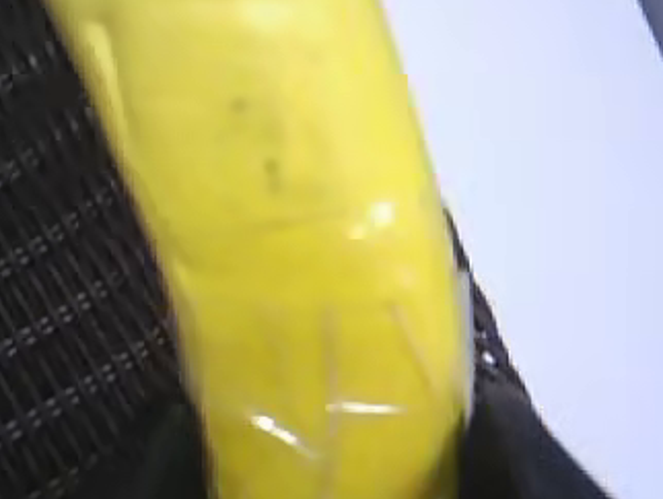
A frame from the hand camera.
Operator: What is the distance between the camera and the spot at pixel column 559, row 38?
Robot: 31.7 centimetres
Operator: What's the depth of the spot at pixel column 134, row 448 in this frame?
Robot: 10.3 centimetres
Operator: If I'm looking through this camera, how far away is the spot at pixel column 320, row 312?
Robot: 9.6 centimetres
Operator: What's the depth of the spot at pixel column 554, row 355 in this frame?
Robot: 30.3 centimetres
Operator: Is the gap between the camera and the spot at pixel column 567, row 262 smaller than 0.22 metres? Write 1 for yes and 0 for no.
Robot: 0
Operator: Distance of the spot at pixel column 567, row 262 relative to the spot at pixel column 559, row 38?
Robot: 7.1 centimetres
